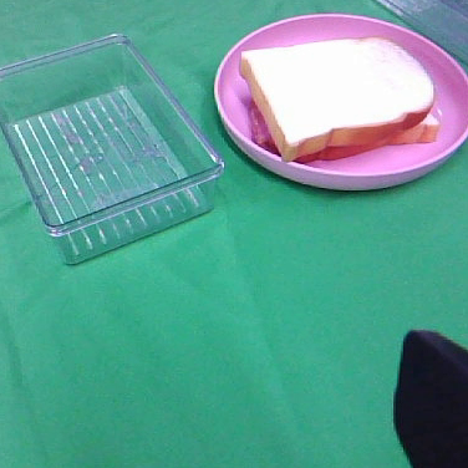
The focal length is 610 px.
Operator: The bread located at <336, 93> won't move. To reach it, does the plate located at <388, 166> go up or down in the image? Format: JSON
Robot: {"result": "up"}
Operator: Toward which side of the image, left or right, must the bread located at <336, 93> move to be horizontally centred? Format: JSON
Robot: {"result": "left"}
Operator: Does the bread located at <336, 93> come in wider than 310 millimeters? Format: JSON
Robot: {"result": false}
